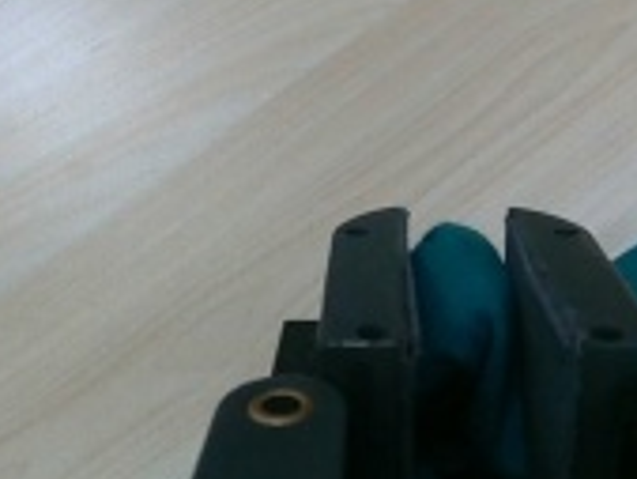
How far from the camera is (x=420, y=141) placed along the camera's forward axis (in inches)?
8.87

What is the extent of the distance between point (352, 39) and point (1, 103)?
0.375 feet

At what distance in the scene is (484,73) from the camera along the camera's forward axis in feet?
0.755

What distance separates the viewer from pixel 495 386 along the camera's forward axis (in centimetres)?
9.6

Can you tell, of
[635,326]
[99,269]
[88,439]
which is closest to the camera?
[635,326]

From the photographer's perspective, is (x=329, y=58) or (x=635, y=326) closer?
(x=635, y=326)

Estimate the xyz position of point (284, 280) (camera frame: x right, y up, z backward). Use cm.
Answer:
(-0.8, -1.1, -21.5)

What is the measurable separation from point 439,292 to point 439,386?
13mm

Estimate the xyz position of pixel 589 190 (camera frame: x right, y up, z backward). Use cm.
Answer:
(7.1, 1.3, -20.6)

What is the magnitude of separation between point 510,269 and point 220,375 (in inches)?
4.69

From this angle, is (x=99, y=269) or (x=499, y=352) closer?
(x=499, y=352)

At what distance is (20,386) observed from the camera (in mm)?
220

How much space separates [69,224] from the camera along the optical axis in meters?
0.240

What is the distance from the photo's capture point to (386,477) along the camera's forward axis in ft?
0.266

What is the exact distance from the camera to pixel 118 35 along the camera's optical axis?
27.1cm

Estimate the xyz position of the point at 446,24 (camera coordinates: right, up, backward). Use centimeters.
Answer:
(3.9, 6.5, -24.2)

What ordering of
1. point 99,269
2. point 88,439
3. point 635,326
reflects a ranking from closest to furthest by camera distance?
1. point 635,326
2. point 88,439
3. point 99,269

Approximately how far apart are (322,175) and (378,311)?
0.473 feet

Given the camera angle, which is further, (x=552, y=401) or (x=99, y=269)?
(x=99, y=269)

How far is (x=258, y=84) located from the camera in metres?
0.248

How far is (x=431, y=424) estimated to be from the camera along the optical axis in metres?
0.097

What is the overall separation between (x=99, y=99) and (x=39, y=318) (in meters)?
0.072
